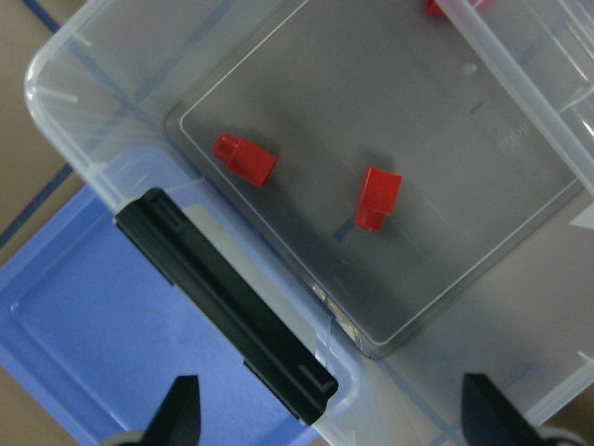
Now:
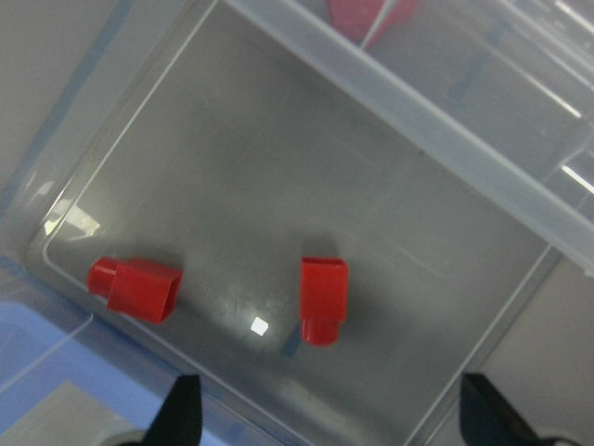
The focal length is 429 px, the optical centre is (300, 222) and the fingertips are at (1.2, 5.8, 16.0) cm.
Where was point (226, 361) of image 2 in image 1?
[293, 232]
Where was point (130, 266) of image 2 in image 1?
[247, 143]
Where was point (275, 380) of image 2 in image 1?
[324, 254]
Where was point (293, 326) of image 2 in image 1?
[346, 219]
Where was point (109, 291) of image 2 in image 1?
[230, 156]
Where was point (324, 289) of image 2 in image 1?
[382, 189]
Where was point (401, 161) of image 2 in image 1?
[455, 114]
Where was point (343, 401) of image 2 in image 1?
[370, 280]
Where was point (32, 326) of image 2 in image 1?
[168, 167]
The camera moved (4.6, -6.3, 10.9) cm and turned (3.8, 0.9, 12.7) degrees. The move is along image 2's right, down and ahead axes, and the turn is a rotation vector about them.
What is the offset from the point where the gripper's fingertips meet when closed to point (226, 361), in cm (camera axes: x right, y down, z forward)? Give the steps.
Same point in image 1: (293, 232)
Lens distortion: small
Corrected for the turn = (293, 232) rotated by (-3.8, -0.9, -12.7) degrees = (292, 262)
Parallax in y = 262 - 361 = -99 px
Pixels from centre = 262 - 222 = 40 px
Depth = (focal length * move down - pixels from centre * move ahead) / parallax = (429 * (-6.3) - 40 * 10.9) / (-99) = (-2702.7 - 436) / (-99) = -3138.7 / (-99) = 31.7 cm
Right of the camera = (x - centre x) * depth / focal length = (226 - 300) * 31.7 / 429 = -5.5 cm
Down from the camera = (y - centre y) * depth / focal length = (361 - 222) * 31.7 / 429 = 10.3 cm
Offset = (right, down, depth) - fingertips = (-5.5, 10.3, 31.7) - (1.2, 5.8, 16.0) = (-6.7, 4.5, 15.7) cm
Between the fingers? no
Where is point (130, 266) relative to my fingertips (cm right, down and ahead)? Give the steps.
Same point in image 1: (247, 143)
Lens distortion: small
Corrected for the turn = (247, 143) rotated by (-3.8, -0.9, -12.7) degrees = (228, 186)
Parallax in x = 228 - 130 = 98 px
Pixels from centre = 228 - 300 = -72 px
Depth = (focal length * move right - pixels from centre * move ahead) / parallax = (429 * 4.6 - (-72) * 10.9) / 98 = (1973.4 - (-784.8)) / 98 = 2758.2 / 98 = 28.1 cm
Right of the camera = (x - centre x) * depth / focal length = (130 - 300) * 28.1 / 429 = -11.1 cm
Down from the camera = (y - centre y) * depth / focal length = (266 - 222) * 28.1 / 429 = 2.9 cm
Offset = (right, down, depth) - fingertips = (-11.1, 2.9, 28.1) - (1.2, 5.8, 16.0) = (-12.3, -2.9, 12.1) cm
Between the fingers? no
